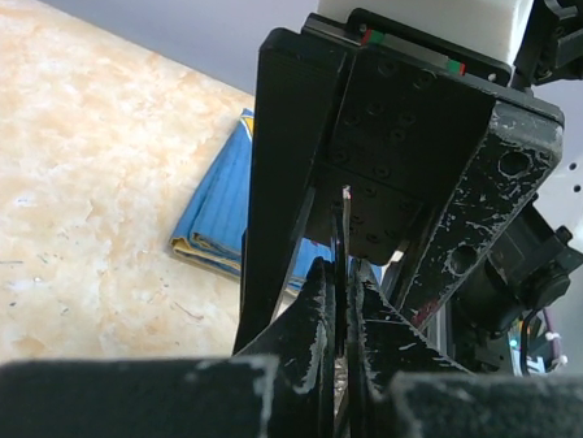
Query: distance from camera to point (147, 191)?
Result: 50.1 cm.
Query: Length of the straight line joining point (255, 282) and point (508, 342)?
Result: 42.8 cm.
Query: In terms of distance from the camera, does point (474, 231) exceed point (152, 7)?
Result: No.
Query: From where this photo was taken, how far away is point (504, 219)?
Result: 13.5 cm.
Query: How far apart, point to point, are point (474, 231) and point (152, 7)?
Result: 68.6 cm.
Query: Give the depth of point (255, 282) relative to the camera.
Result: 16.3 cm.
